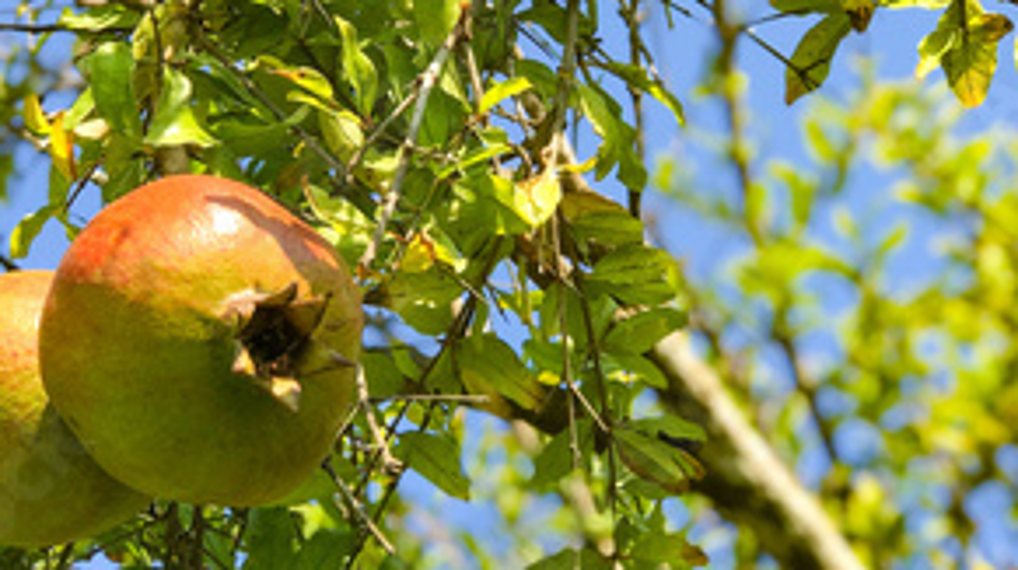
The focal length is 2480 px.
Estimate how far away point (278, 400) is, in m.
0.644
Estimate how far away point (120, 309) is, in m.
0.637
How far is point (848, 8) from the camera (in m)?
0.791
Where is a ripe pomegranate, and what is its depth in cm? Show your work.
Position in the image: (204, 340)
Edges: (124, 197), (288, 494)
Apparent size = sqrt((288 - 124)^2 + (494 - 197)^2) = 339 px
Real size: about 8.8 cm
Distance = focal length * real size / apparent size = 2480 * 8.8 / 339 = 64.4 cm
